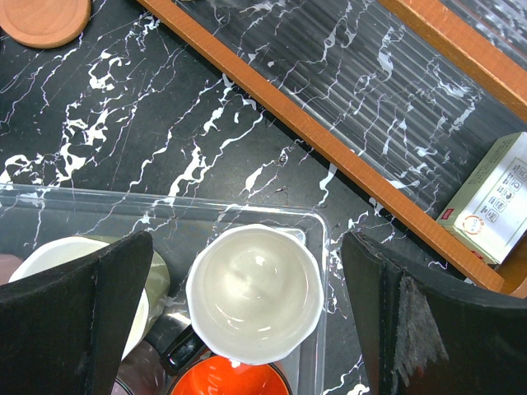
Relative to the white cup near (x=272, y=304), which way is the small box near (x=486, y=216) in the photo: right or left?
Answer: Right.
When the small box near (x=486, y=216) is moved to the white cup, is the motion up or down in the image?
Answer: Down.
